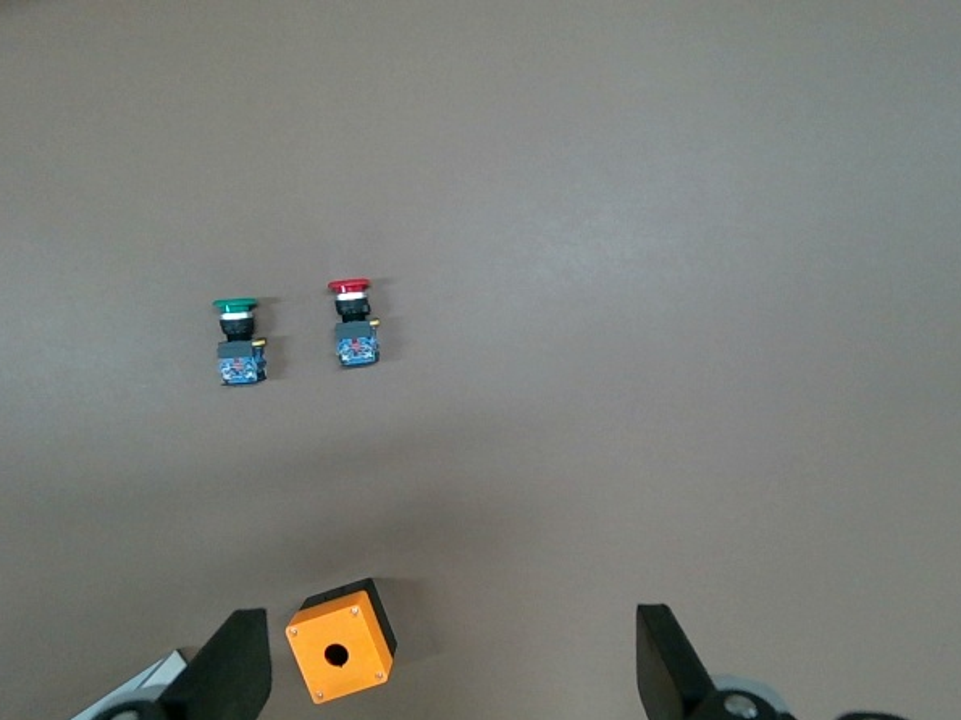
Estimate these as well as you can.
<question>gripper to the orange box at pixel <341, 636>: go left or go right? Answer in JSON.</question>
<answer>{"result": "left"}</answer>
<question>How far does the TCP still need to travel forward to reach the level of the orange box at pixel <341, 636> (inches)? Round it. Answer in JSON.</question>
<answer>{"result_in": 15}</answer>
